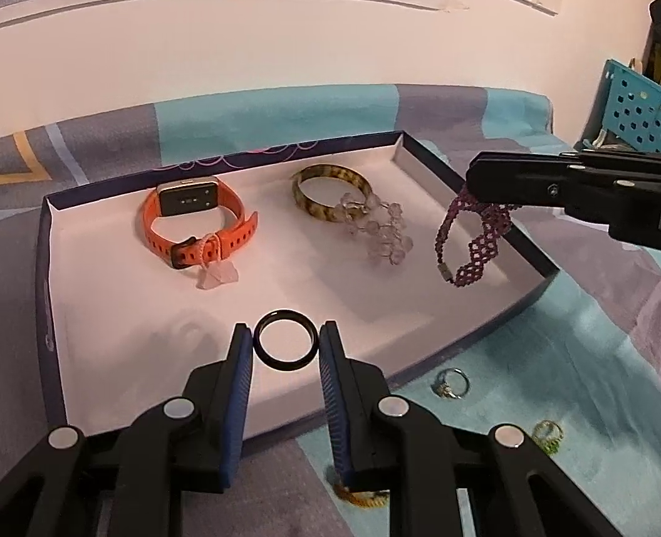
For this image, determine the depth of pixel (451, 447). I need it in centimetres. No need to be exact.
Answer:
8 centimetres
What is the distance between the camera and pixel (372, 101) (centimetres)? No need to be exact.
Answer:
37 centimetres
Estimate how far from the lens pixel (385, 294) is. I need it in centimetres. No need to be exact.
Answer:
23 centimetres
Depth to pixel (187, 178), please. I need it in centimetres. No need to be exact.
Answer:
25 centimetres
